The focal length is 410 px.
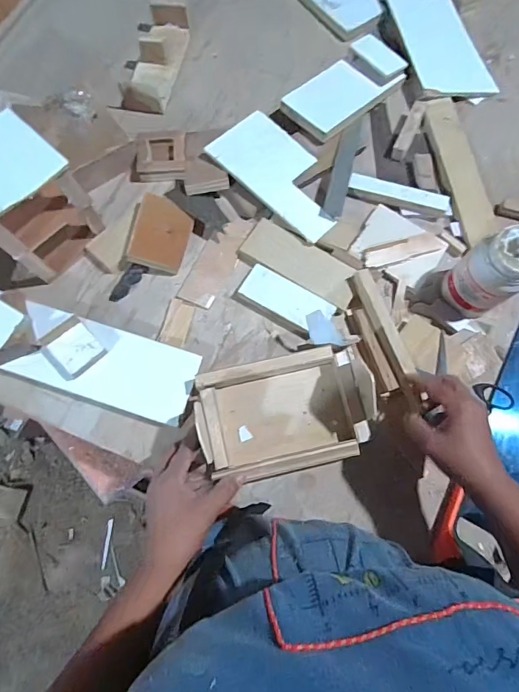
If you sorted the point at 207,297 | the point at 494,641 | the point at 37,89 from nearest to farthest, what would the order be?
the point at 494,641, the point at 207,297, the point at 37,89

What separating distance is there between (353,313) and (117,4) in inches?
28.02

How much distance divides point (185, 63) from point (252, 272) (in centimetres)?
41.7

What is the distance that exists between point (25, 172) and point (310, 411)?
1.419ft

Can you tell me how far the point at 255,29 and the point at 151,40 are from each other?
20.1 centimetres

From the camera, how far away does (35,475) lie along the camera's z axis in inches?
49.18

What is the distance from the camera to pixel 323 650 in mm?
225

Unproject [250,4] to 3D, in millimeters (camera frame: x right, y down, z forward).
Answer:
(-16, -635, 750)

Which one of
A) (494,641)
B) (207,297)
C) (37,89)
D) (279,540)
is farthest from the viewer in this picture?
(37,89)

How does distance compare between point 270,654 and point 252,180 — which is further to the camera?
point 252,180

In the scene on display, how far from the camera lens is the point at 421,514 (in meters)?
0.51

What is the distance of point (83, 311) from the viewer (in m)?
0.58

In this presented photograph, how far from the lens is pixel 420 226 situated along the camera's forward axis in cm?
60.9

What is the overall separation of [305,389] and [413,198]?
332 millimetres

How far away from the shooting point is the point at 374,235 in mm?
596

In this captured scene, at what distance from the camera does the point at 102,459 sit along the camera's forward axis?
0.62 m

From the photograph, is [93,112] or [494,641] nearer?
[494,641]

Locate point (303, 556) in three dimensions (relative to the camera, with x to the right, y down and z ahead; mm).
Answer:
(36, 168, 334)

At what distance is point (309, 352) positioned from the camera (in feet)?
1.71

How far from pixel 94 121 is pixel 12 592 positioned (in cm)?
122.5

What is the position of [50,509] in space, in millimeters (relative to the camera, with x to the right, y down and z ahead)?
(-597, 467, 1221)

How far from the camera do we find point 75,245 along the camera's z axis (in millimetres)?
601

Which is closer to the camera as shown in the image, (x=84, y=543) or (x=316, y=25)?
(x=316, y=25)
